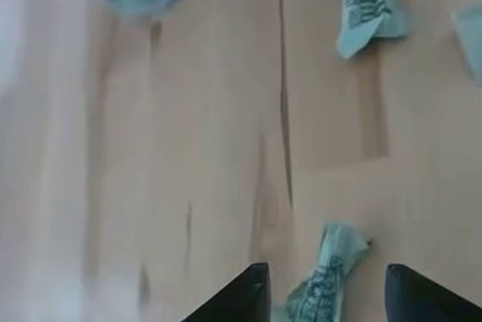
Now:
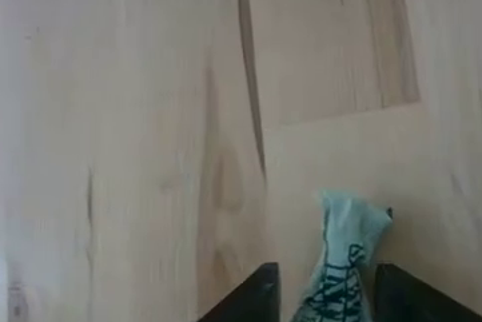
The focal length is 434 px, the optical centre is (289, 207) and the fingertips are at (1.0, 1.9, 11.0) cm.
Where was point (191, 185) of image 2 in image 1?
[248, 211]
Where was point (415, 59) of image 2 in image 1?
[387, 127]
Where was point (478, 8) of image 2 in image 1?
[428, 91]
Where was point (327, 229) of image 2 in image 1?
[323, 242]
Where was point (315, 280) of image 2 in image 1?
[312, 272]
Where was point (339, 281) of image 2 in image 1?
[321, 276]
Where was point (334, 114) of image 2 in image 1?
[337, 164]
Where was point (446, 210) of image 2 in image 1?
[403, 229]
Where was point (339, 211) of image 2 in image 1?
[334, 230]
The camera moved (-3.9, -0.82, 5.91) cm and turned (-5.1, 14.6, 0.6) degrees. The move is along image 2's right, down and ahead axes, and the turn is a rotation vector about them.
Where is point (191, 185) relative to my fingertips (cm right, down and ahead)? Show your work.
In image 1: (248, 211)
Lens distortion: small
Corrected for the turn = (248, 211) rotated by (5.1, -14.6, -0.6) degrees = (130, 172)
Parallax in x = 130 - 191 = -61 px
Pixels from centre = 130 - 289 = -159 px
Depth = (focal length * move right - pixels from centre * move ahead) / parallax = (434 * (-3.9) - (-159) * 5.91) / (-61) = (-1692.6 - (-939.69)) / (-61) = -752.91 / (-61) = 12.3 cm
Right of the camera = (x - centre x) * depth / focal length = (191 - 289) * 12.3 / 434 = -2.8 cm
Down from the camera = (y - centre y) * depth / focal length = (185 - 207) * 12.3 / 434 = -0.6 cm
From the fingertips = (right, down, depth) - fingertips = (-2.8, -0.6, 12.3) - (1.0, 1.9, 11.0) = (-3.8, -2.5, 1.3) cm
Would the fingertips close on that exact spot? no
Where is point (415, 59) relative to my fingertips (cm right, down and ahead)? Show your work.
In image 1: (387, 127)
Lens distortion: small
Corrected for the turn = (387, 127) rotated by (5.1, -14.6, -0.6) degrees = (275, 88)
Parallax in x = 275 - 415 = -140 px
Pixels from centre = 275 - 289 = -14 px
Depth = (focal length * move right - pixels from centre * move ahead) / parallax = (434 * (-3.9) - (-14) * 5.91) / (-140) = (-1692.6 - (-82.74)) / (-140) = -1609.86 / (-140) = 11.5 cm
Right of the camera = (x - centre x) * depth / focal length = (415 - 289) * 11.5 / 434 = 3.3 cm
Down from the camera = (y - centre y) * depth / focal length = (59 - 207) * 11.5 / 434 = -3.9 cm
From the fingertips = (right, down, depth) - fingertips = (3.3, -3.9, 11.5) - (1.0, 1.9, 11.0) = (2.3, -5.8, 0.5) cm
Would the fingertips close on that exact spot? no
